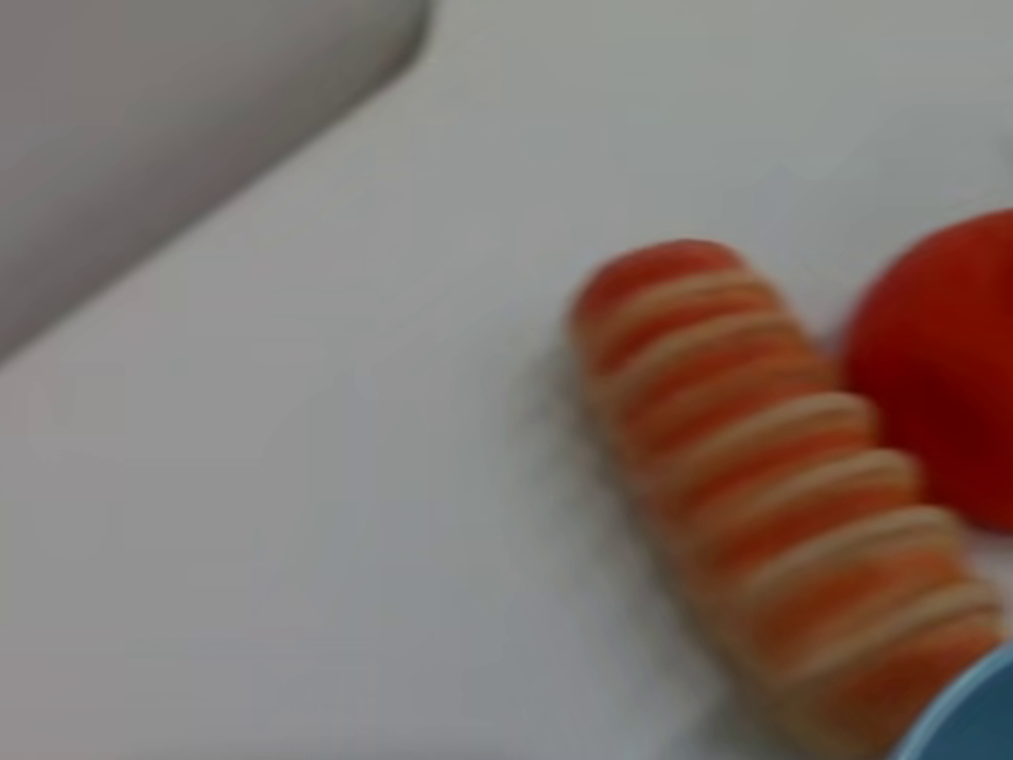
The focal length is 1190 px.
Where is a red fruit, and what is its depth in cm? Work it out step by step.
Position in the image: (1002, 373)
Edge pixels: (983, 214), (983, 527)
Size in pixels = 527 - 214 = 313 px
Real size ≈ 7.9 cm
Depth = focal length · real size / size in pixels = 1190 · 7.9 / 313 = 30.0 cm
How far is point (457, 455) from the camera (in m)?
0.324
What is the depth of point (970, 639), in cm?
25.4
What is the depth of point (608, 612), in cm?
29.8
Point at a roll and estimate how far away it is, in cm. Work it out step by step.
Position in the image: (782, 555)
Edge pixels: (669, 567), (872, 410)
Size in pixels = √((872 - 669)² + (567 - 410)²) = 257 px
Real size ≈ 6.2 cm
Depth = focal length · real size / size in pixels = 1190 · 6.2 / 257 = 28.7 cm
